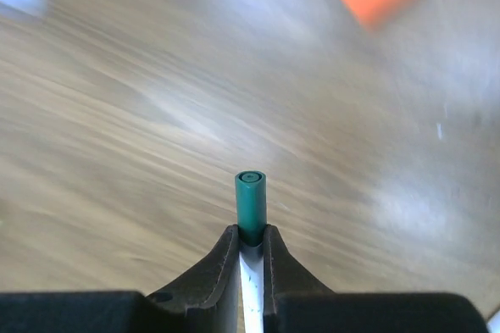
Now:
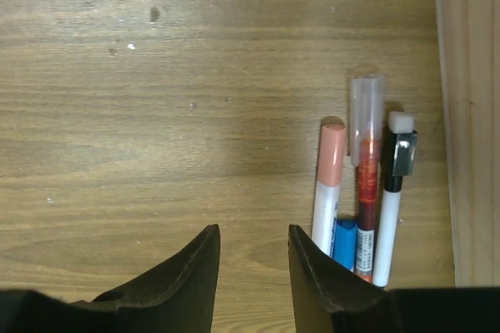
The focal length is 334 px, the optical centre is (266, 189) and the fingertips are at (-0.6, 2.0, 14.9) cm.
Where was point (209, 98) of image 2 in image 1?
[476, 192]
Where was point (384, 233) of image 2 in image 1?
out of view
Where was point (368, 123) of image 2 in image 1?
out of view
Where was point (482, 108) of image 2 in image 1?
out of view
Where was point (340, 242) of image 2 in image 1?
out of view
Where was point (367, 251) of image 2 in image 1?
out of view
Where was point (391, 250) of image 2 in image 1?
out of view
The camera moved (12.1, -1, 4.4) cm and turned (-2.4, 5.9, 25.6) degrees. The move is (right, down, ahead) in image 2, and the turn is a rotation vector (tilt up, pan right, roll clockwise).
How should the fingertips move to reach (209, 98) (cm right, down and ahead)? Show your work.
In image 1: (476, 192)
Lens distortion: small
With the camera's turn undone = (476, 192) rotated by (2.4, -5.9, -25.6) degrees = (412, 99)
Parallax in x = 412 - 209 = 203 px
Pixels from centre = 412 - 266 = 146 px
Depth = (focal length × move right - pixels from centre × move ahead) / parallax = (334 × 12.1 - 146 × 4.4) / 203 = (4041.4 - 642.4) / 203 = 3399 / 203 = 16.7 cm
Right of the camera = (x - centre x) × depth / focal length = (209 - 266) × 16.7 / 334 = -2.9 cm
Down from the camera = (y - centre y) × depth / focal length = (98 - 189) × 16.7 / 334 = -4.5 cm
Offset = (right, down, depth) - fingertips = (-2.9, -4.5, 16.7) - (-0.6, 2.0, 14.9) = (-2.3, -6.5, 1.8) cm
Between the fingers? no
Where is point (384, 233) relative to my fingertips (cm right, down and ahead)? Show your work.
In image 1: out of view, so can't triangulate
Estimated depth ≈ 18.7 cm
Right of the camera = (x - centre x) × depth / focal length = (384 - 266) × 18.7 / 334 = 6.6 cm
Down from the camera = (y - centre y) × depth / focal length = (233 - 189) × 18.7 / 334 = 2.5 cm
Offset = (right, down, depth) - fingertips = (6.6, 2.5, 18.7) - (-0.6, 2.0, 14.9) = (7.2, 0.5, 3.8) cm
Between the fingers? no
